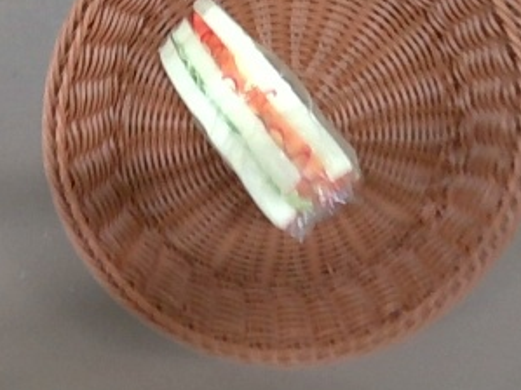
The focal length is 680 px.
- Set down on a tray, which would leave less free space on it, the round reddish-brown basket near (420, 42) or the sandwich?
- The round reddish-brown basket.
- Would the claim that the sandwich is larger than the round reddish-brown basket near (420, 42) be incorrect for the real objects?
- Yes.
